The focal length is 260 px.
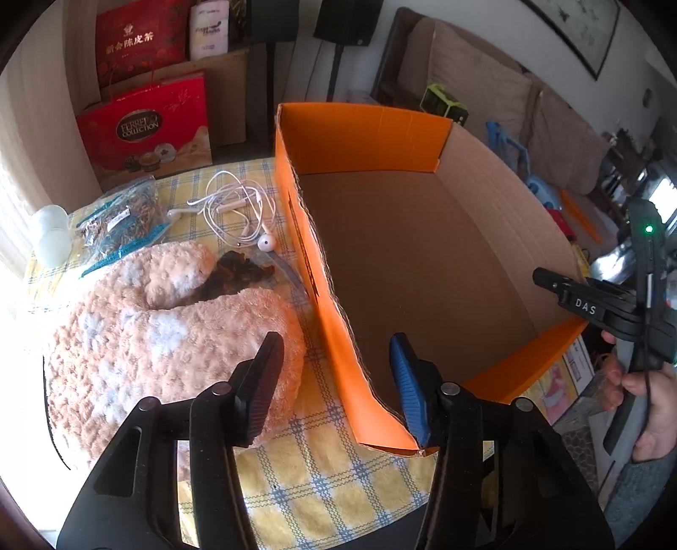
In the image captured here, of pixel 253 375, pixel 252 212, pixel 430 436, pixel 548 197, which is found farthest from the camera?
pixel 548 197

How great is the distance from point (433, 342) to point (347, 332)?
138mm

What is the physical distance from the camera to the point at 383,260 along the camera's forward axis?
251mm

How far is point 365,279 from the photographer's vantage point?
23.5 cm

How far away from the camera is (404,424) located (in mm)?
84

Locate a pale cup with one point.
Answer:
[50,236]

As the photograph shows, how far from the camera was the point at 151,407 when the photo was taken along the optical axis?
0.06 metres

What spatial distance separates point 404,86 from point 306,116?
32.02 inches

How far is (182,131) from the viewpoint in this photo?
0.45 meters

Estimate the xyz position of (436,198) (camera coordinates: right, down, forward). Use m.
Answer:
(0.135, -0.100, 0.324)

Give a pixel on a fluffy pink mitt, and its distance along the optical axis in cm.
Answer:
(169, 339), 12.9 cm

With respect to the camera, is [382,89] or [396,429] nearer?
[396,429]

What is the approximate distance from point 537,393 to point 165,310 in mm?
341

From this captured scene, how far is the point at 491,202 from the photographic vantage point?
0.28 metres

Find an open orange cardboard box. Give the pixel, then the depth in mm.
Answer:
[381,127], 279 mm

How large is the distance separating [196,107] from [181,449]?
1.936 ft

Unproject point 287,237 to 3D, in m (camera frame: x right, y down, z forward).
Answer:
(-0.047, -0.034, 0.247)

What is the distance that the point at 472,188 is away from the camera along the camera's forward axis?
300 millimetres

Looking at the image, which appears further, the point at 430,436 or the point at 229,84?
the point at 229,84

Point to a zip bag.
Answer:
(122,220)

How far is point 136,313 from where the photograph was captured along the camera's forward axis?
5.42 inches

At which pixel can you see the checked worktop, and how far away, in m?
[321,477], 0.139 m
